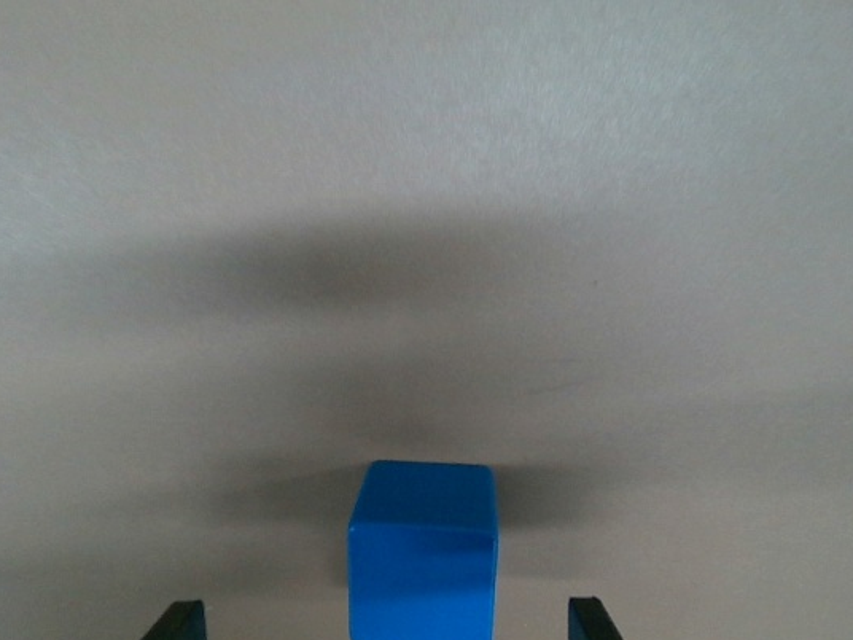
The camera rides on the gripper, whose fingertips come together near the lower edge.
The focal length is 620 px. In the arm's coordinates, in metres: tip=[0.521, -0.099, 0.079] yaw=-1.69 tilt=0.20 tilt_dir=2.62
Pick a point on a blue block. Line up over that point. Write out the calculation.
Blue block: at (424, 553)
Where the gripper would land: (406, 518)
Error right in the picture ~ 0.006 m
Error up in the picture ~ -0.009 m
Picture right, in the arm's axes = (cos(yaw), sin(yaw)) = (cos(-1.69), sin(-1.69)) = (-0.119, -0.993)
Picture up, in the arm's axes = (-sin(yaw), cos(yaw)) = (0.993, -0.119)
Move = error right * picture right + error up * picture up = 0.006 * (-0.119, -0.993) + (-0.009) * (0.993, -0.119) = (-0.010, -0.005) m
Goal = tip + move = (0.521, -0.099) + (-0.010, -0.005) = (0.511, -0.104) m
Length of the move = sqrt((-0.010)**2 + (-0.005)**2) = 0.011 m
Already lined up (within 0.02 m)? 0.011 < 0.02, so yes
